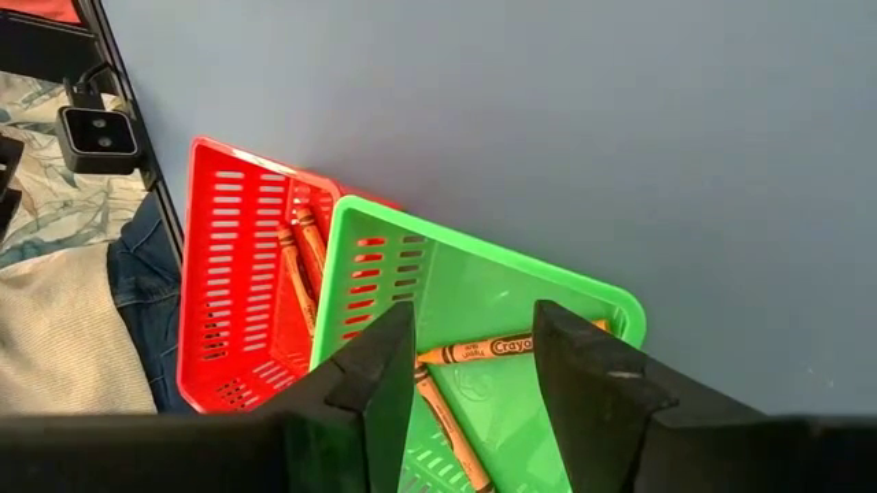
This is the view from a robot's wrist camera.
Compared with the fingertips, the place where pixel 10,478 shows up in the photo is lower.
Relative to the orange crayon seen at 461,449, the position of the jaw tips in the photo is higher.
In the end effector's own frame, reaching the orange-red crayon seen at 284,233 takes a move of 102 mm to the left, 32 mm down and 157 mm forward.
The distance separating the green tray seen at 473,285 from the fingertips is 94 mm.
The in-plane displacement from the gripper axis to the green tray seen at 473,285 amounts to 6 mm to the right and 33 mm down.
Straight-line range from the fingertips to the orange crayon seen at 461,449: 122 mm.
